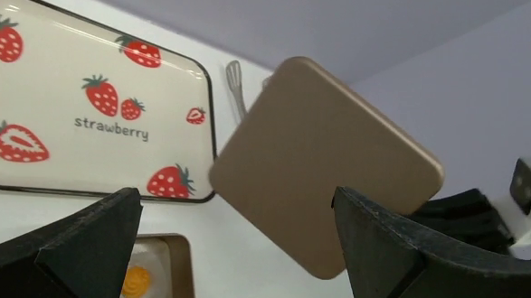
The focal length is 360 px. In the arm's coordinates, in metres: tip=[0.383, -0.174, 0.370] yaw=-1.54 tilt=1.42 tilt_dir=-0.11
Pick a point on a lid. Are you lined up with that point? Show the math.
Lid: at (308, 138)
Spot straight below the gripper: (24, 280)
Offset right in the image ≈ 0.146 m
Offset up in the image ≈ 0.112 m
Image right, in the arm's axes = (cos(yaw), sin(yaw)) = (cos(-1.54), sin(-1.54)) = (0.031, -1.000)
Image up, in the arm's axes = (-sin(yaw), cos(yaw)) = (1.000, 0.031)
Move = offset right · image right + offset up · image up = 0.146 · (0.031, -1.000) + 0.112 · (1.000, 0.031) = (0.117, -0.143) m
Target = tip + move = (0.383, -0.174) + (0.117, -0.143) = (0.500, -0.317) m
Length of the move = √(0.117² + (-0.143)²) = 0.185 m
Lined up (within 0.02 m)? 0.185 ≥ 0.02, so no
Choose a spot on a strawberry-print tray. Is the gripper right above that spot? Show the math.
Strawberry-print tray: at (78, 107)
Spot straight below the gripper: (24, 280)
Offset right in the image ≈ 0.005 m
Offset up in the image ≈ 0.225 m
Image right, in the arm's axes = (cos(yaw), sin(yaw)) = (cos(-1.54), sin(-1.54)) = (0.031, -1.000)
Image up, in the arm's axes = (-sin(yaw), cos(yaw)) = (1.000, 0.031)
Move = offset right · image right + offset up · image up = 0.005 · (0.031, -1.000) + 0.225 · (1.000, 0.031) = (0.225, 0.002) m
Target = tip + move = (0.383, -0.174) + (0.225, 0.002) = (0.608, -0.172) m
Length of the move = √(0.225² + 0.002²) = 0.225 m
Lined up (within 0.02 m)? 0.225 ≥ 0.02, so no
